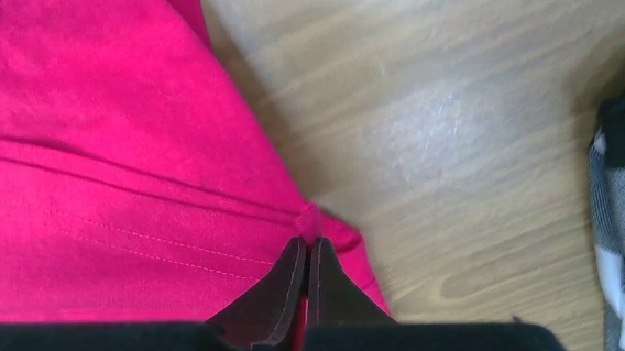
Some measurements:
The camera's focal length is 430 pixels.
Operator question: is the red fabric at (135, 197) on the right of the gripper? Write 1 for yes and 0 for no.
0
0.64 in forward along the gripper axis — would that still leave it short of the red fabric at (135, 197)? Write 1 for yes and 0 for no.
1
